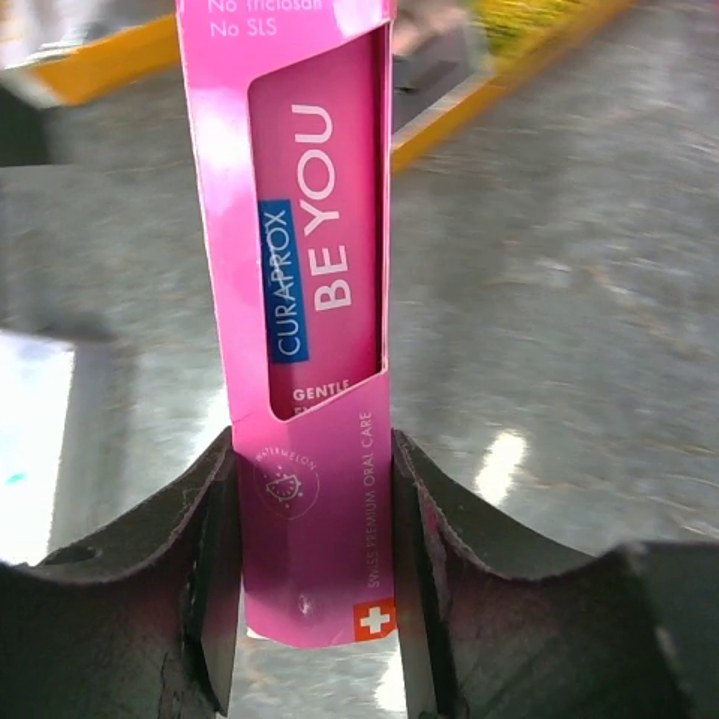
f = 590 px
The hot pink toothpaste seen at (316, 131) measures 2.2 centimetres across.
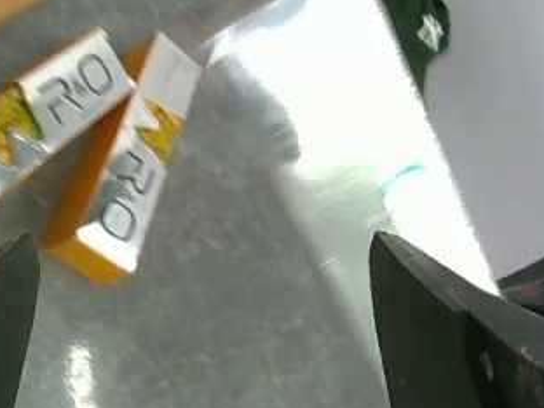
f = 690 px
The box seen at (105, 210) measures 5.6 centimetres across.
